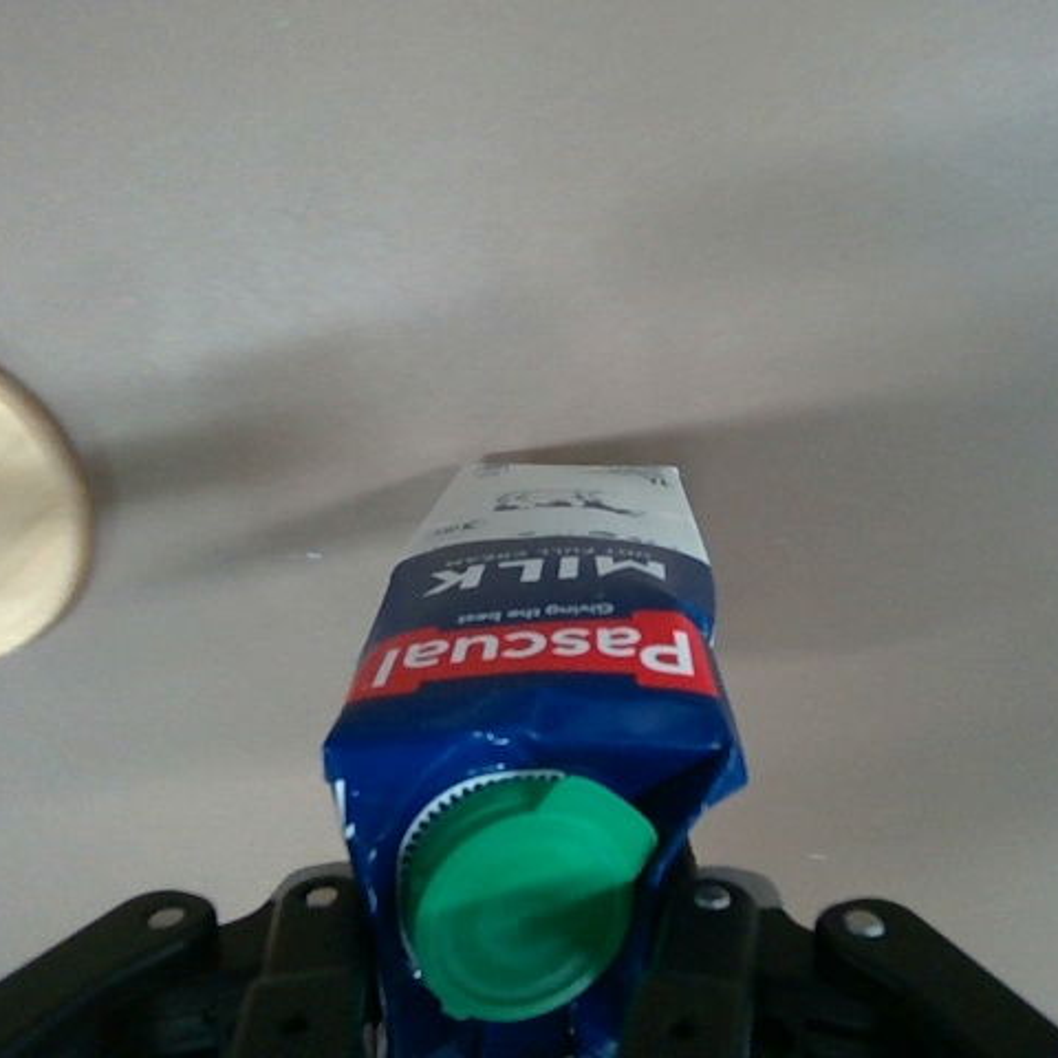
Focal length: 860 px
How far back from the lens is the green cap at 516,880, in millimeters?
The depth is 109 mm.
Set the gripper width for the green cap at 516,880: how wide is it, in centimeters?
It measures about 2.9 cm.
